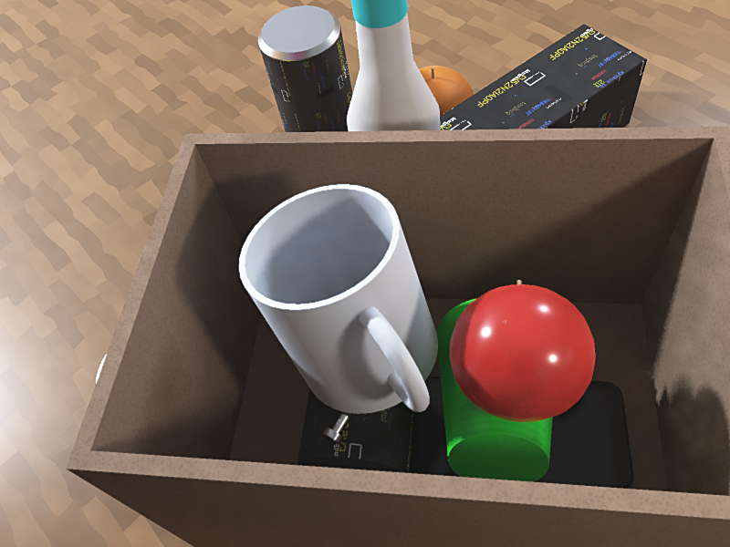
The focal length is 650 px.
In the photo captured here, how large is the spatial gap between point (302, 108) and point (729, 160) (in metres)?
0.32

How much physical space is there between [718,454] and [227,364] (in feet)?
0.96

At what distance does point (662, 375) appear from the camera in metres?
0.42

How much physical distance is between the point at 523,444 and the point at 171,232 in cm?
21.7

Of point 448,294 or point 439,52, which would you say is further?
point 439,52

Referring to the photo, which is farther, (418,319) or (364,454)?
(364,454)

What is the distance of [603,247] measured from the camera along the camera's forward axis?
0.42 m

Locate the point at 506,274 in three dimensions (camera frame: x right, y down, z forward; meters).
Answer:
(0.100, 0.001, 0.462)

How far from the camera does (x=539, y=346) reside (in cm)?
28.8

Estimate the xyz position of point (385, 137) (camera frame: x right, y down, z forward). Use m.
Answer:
(0.012, -0.076, 0.367)

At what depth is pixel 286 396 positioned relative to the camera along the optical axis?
470 mm

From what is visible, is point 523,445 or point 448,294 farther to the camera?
point 448,294

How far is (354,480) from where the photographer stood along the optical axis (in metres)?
0.26

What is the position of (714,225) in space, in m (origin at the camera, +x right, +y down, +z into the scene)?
(0.178, -0.024, 0.335)

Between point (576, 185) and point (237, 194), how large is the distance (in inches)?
8.16

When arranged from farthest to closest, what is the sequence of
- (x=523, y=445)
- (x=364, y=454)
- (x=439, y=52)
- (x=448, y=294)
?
(x=439, y=52), (x=448, y=294), (x=364, y=454), (x=523, y=445)

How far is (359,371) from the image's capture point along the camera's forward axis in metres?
0.34

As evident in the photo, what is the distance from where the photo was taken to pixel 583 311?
477 millimetres

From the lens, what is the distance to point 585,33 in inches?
21.46

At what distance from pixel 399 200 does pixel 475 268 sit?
0.290 feet

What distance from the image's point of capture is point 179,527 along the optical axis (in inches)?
14.37

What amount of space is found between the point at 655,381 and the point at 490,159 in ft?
0.64

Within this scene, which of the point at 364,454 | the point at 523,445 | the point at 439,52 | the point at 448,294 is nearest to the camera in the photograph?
the point at 523,445
